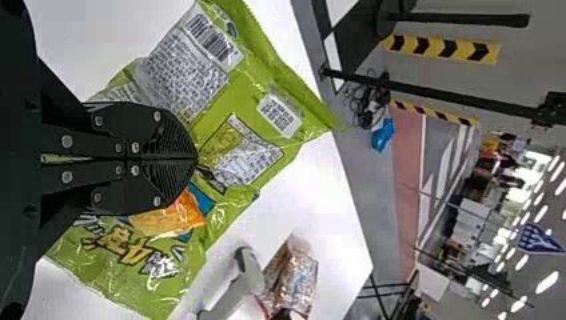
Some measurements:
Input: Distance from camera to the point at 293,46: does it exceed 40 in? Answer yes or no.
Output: no
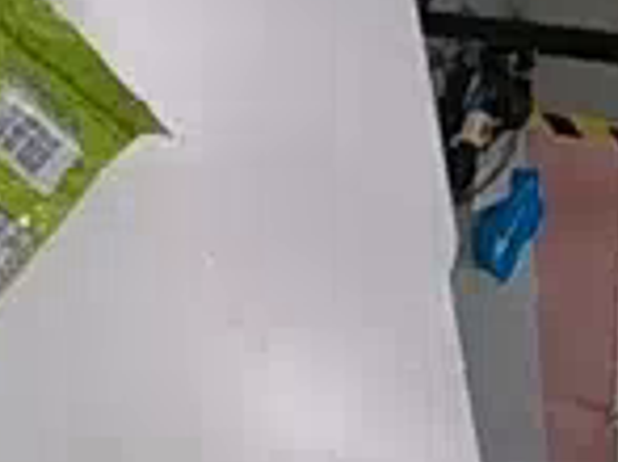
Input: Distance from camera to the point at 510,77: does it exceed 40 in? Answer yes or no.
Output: yes
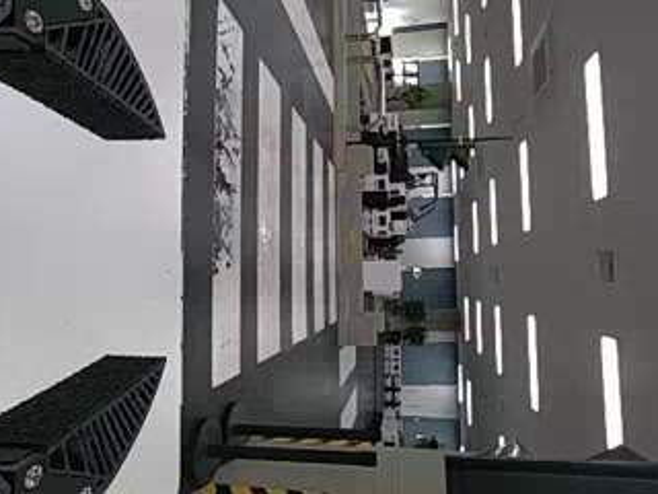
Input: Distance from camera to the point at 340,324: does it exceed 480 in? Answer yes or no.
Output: no
